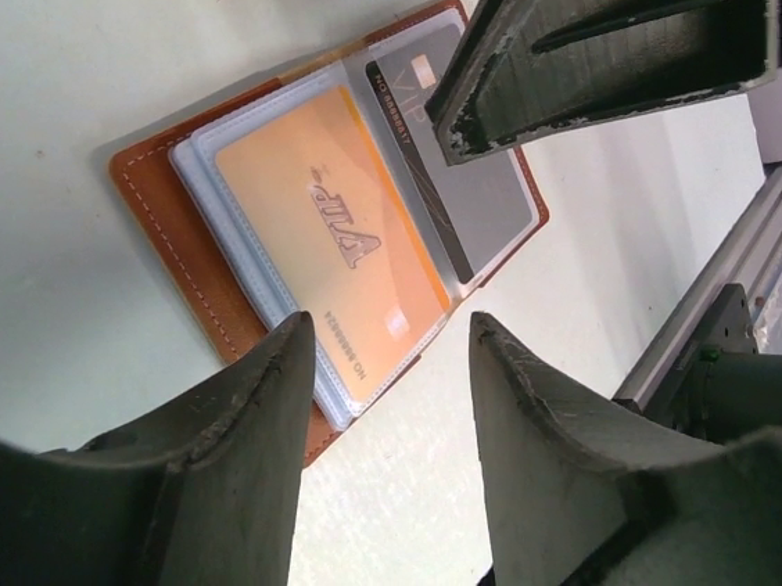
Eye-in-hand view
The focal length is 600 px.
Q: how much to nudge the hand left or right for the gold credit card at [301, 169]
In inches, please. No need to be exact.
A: Roughly 1 inch left.
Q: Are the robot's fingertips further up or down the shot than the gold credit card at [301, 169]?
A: In the shot, the robot's fingertips appear further down.
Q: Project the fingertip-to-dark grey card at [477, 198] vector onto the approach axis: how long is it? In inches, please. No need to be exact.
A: Still 3 inches.
